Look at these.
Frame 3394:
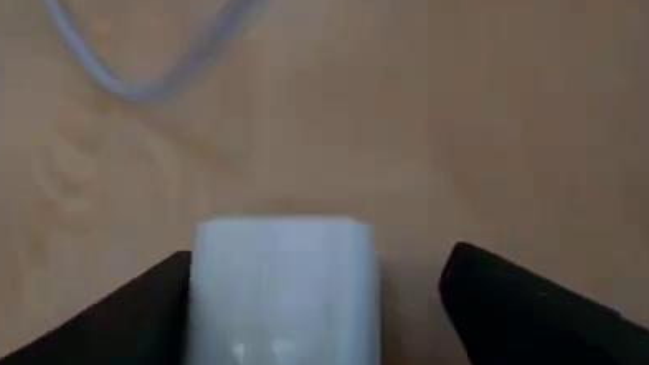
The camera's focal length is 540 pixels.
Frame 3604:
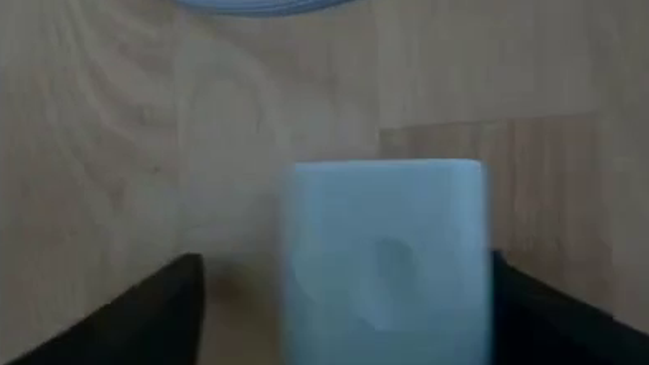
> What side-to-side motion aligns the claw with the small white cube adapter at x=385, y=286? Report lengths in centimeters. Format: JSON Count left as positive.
{"left_cm": -0.7}
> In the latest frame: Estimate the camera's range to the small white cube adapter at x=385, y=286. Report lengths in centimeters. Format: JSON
{"value_cm": 8.3}
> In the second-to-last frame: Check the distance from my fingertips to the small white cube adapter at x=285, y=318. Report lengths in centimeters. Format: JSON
{"value_cm": 2.4}
